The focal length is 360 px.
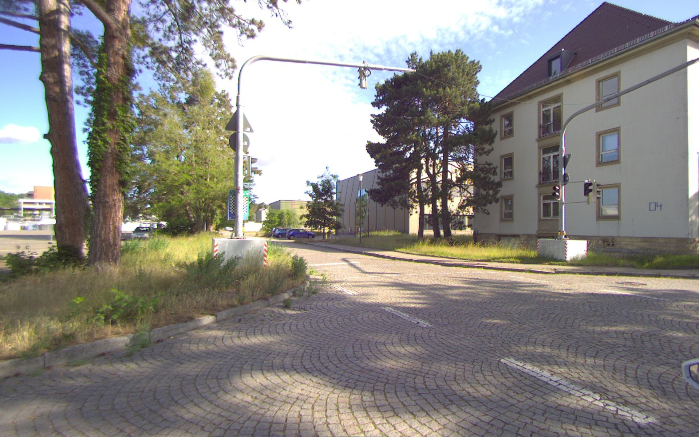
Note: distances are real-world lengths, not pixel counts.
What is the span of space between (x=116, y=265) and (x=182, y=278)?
9.42 feet

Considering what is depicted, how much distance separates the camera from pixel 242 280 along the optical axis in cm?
787

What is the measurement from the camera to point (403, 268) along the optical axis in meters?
12.5

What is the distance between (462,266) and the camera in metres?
13.6

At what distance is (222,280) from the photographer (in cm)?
788

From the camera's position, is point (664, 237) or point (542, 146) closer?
point (664, 237)

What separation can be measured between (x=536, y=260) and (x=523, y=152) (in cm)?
1633

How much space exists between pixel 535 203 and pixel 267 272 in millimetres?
26428

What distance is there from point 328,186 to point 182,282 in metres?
31.5

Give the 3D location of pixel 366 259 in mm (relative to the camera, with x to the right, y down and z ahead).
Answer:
(629, 1597, 15371)

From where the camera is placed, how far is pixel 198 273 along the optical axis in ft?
27.2

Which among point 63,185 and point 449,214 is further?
point 449,214

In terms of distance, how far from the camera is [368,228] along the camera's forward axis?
48.9 m

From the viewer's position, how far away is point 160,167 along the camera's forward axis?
1455 inches

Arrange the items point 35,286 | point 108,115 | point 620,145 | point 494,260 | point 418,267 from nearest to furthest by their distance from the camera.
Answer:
point 35,286, point 108,115, point 418,267, point 494,260, point 620,145

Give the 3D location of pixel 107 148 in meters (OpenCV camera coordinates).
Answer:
(-5.88, -1.67, 8.62)

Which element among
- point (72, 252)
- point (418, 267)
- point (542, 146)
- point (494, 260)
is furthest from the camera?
point (542, 146)

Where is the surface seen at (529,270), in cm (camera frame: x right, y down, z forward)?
(633, 170, 1284)

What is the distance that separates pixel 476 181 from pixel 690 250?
13463 millimetres

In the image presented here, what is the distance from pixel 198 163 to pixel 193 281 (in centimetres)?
3867

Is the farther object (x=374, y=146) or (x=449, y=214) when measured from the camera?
(x=374, y=146)

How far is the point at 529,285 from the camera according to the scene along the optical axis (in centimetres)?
914

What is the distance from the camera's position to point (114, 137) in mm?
8701
